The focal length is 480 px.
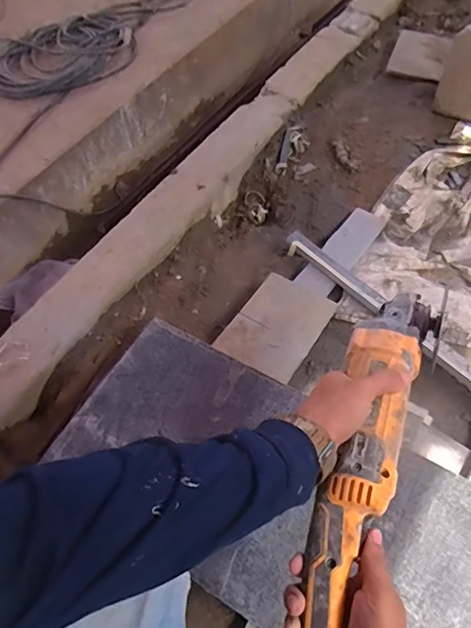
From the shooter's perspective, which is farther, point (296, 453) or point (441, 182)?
point (441, 182)

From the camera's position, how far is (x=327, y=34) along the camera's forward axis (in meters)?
1.322

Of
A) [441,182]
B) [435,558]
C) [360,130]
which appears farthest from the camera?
[360,130]

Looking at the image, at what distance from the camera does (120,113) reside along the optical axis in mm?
1259

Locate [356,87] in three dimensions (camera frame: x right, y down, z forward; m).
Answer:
(0.307, -0.573, 1.233)

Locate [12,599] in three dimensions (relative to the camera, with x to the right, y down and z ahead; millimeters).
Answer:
(-104, 134, 223)

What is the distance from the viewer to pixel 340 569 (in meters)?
0.398

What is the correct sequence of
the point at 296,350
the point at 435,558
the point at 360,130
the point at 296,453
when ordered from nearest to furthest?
the point at 296,453, the point at 435,558, the point at 296,350, the point at 360,130

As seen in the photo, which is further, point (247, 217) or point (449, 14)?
point (449, 14)

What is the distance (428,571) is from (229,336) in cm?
43.5

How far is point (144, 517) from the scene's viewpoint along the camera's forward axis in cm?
29.3

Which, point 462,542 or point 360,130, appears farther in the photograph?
point 360,130

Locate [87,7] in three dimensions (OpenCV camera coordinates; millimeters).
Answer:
(-508, -1055, 1693)

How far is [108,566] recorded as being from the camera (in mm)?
271

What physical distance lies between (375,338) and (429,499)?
285mm

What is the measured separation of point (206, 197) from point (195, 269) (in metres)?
0.170

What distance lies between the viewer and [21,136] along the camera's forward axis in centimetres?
117.7

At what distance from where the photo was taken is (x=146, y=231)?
37.70 inches

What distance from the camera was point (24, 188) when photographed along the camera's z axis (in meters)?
1.111

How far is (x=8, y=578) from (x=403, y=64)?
4.569ft

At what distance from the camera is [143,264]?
93.4 centimetres

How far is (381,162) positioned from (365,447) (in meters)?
0.790

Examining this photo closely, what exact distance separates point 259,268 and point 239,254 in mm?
64
